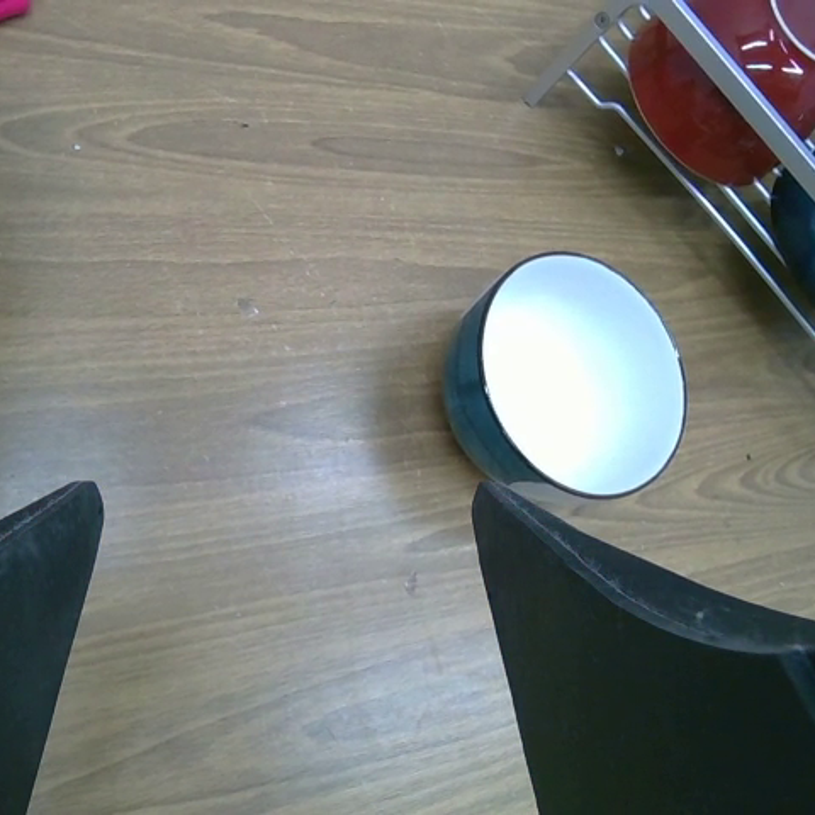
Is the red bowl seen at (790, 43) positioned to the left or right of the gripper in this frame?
right

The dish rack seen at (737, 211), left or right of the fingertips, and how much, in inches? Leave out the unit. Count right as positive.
11.0

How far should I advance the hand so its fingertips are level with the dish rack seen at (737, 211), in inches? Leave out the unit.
11.4

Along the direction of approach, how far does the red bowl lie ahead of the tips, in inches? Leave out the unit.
10.5

